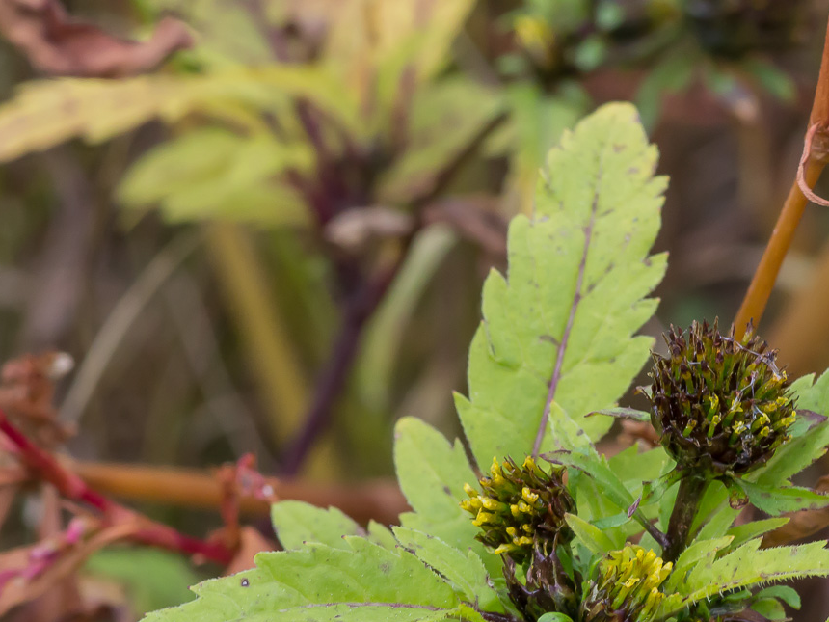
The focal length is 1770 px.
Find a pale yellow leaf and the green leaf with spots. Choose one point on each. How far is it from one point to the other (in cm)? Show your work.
Pale yellow leaf: pixel (122, 107), depth ≈ 29.1 cm
Green leaf with spots: pixel (568, 293), depth ≈ 19.8 cm
Gap across the image ≈ 8.6 cm
Depth gap = 29.1 - 19.8 = 9.3 cm
Straight-line distance = √(gap across the image² + depth gap²) = √(8.6² + 9.3²) = 12.7 cm
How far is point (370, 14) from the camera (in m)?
0.317
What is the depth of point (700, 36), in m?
0.291
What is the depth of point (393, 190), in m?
0.315
